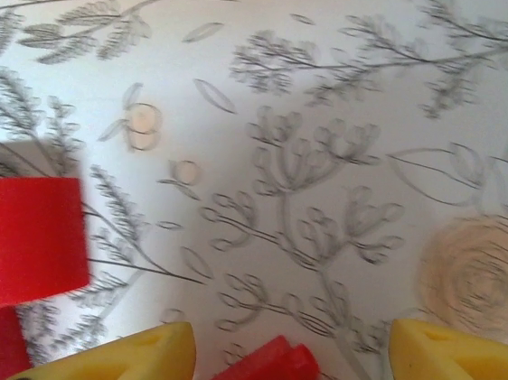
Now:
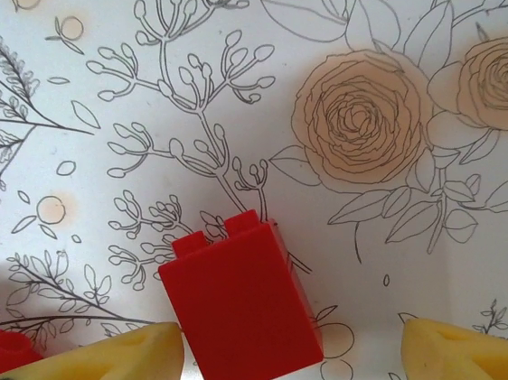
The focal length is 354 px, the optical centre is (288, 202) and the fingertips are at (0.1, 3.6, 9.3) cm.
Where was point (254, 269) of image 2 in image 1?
out of view
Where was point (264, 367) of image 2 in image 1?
out of view
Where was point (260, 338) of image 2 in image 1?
out of view
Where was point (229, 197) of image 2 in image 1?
[345, 358]
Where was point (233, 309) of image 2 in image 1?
out of view
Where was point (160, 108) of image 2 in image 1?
[277, 262]
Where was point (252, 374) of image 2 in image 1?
out of view
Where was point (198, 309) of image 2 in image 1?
out of view
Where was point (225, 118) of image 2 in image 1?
[346, 277]
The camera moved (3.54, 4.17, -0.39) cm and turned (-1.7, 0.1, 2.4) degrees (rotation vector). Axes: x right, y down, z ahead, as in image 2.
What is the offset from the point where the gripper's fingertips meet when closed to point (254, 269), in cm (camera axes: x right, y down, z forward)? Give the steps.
Match in image 1: out of view, so can't triangulate
Depth by eye ≈ 8.7 cm
Right of the camera = (x − centre x) × depth / focal length = (254 − 288) × 8.7 / 354 = -0.8 cm
Down from the camera = (y − centre y) × depth / focal length = (269 − 202) × 8.7 / 354 = 1.6 cm
Offset = (right, down, depth) − fingertips = (-0.8, 1.6, 8.7) − (0.1, 3.6, 9.3) = (-0.9, -2.0, -0.6) cm
Would the fingertips close on that exact spot? no
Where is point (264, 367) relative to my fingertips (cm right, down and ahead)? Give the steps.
Match in image 1: out of view, so can't triangulate
Depth by eye ≈ 8.7 cm
Right of the camera = (x − centre x) × depth / focal length = (264 − 288) × 8.7 / 354 = -0.6 cm
Down from the camera = (y − centre y) × depth / focal length = (367 − 202) × 8.7 / 354 = 4.1 cm
Offset = (right, down, depth) − fingertips = (-0.6, 4.1, 8.7) − (0.1, 3.6, 9.3) = (-0.7, 0.5, -0.6) cm
Would the fingertips close on that exact spot? yes
